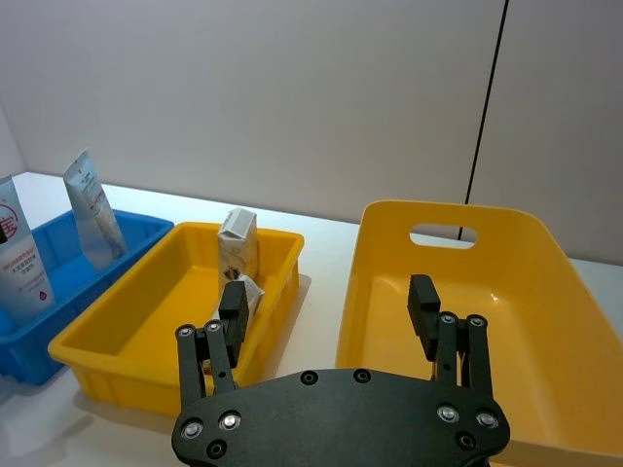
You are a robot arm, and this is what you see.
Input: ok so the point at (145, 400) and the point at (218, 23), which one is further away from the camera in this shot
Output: The point at (218, 23)
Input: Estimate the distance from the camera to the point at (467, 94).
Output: About 0.52 metres
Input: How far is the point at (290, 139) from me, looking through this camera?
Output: About 0.64 metres
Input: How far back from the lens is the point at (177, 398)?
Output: About 0.33 metres
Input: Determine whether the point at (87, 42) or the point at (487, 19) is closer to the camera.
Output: The point at (487, 19)
